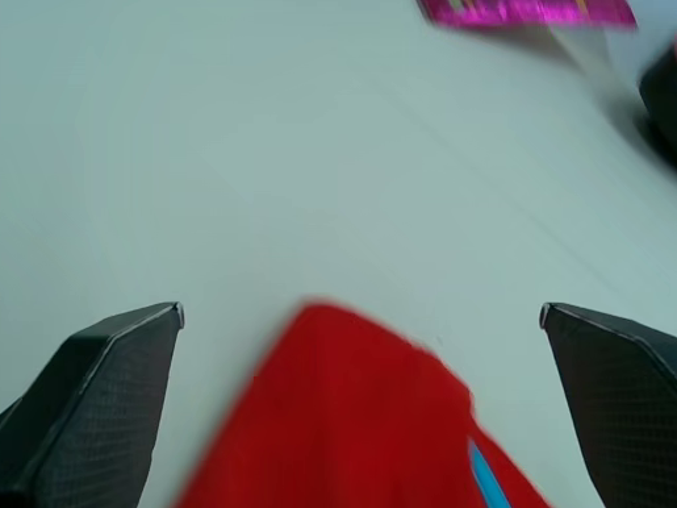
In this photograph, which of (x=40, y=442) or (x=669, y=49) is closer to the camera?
(x=40, y=442)

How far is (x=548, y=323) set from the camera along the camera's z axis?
0.101 metres

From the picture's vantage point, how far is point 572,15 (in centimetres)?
52.0

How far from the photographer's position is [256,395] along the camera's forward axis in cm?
15.3

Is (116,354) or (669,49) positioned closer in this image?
(116,354)

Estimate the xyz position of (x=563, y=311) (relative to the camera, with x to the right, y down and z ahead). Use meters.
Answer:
(0.041, 0.011, 0.094)

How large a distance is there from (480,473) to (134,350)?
113 millimetres

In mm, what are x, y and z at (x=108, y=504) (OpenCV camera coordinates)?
(-31, 34, 68)

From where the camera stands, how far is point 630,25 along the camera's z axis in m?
0.548

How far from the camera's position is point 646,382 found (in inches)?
2.67

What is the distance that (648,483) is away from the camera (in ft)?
0.224

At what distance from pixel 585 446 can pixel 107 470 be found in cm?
7.5

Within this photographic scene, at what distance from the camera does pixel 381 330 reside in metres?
0.187

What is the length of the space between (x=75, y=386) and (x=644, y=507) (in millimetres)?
77

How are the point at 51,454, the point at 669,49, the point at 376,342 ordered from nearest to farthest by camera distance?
the point at 51,454 < the point at 376,342 < the point at 669,49

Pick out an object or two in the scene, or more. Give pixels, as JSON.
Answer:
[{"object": "shirt", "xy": [352, 483]}]

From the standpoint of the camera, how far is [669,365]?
0.065m
